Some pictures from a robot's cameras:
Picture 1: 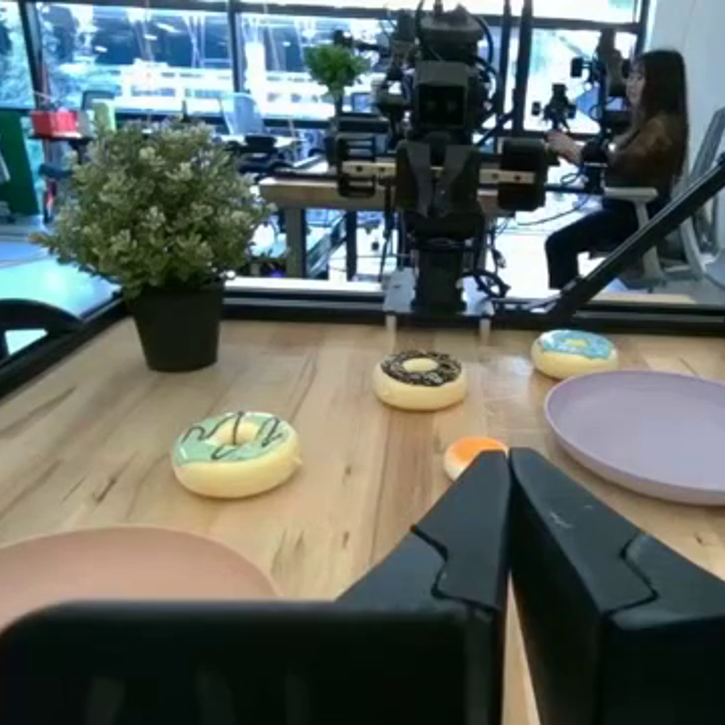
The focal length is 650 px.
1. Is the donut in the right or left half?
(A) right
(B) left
(B)
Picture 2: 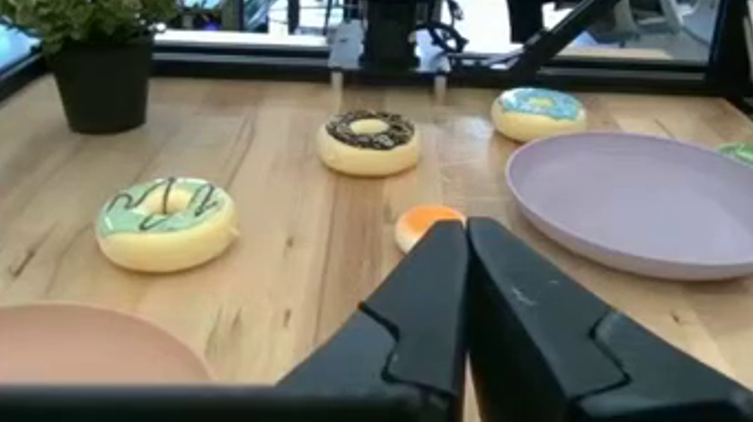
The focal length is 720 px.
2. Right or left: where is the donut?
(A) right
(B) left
(B)
